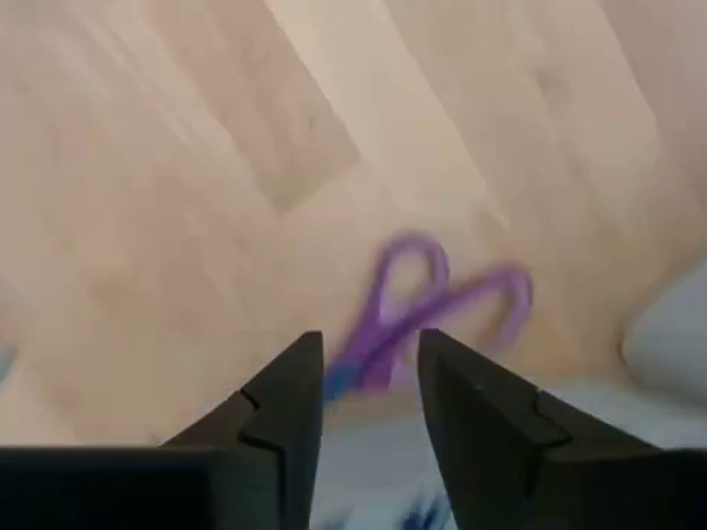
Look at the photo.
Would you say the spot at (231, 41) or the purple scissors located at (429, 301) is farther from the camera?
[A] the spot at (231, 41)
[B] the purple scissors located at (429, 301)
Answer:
B
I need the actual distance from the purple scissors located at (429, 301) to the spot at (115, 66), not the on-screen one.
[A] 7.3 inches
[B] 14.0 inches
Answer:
A
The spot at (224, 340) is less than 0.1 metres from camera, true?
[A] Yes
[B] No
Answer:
B
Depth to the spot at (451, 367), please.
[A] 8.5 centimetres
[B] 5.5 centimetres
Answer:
A
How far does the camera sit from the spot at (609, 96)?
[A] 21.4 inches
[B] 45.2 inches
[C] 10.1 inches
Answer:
C
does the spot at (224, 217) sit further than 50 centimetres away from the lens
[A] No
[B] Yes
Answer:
A
